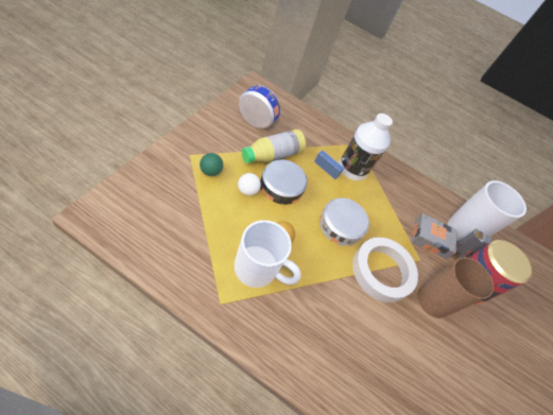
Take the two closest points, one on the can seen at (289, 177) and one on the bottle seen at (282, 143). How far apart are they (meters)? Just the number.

0.009

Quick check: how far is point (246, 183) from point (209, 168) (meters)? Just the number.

0.070

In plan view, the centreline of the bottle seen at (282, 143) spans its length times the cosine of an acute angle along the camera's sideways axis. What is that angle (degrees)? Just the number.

31

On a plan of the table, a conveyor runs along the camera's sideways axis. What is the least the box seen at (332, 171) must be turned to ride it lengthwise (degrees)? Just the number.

43

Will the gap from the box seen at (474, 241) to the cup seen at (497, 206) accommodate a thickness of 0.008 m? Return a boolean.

True

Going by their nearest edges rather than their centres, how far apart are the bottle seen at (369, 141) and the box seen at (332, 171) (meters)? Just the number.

0.014

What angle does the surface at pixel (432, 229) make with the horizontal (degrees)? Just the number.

0

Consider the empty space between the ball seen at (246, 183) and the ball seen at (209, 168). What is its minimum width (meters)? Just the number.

0.037

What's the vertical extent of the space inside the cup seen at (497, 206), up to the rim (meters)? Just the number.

0.115

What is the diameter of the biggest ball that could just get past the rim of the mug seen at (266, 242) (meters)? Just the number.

0.067

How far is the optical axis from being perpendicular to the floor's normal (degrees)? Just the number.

54

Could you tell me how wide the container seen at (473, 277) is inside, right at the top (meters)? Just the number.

0.062

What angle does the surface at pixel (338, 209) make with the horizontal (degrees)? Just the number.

0

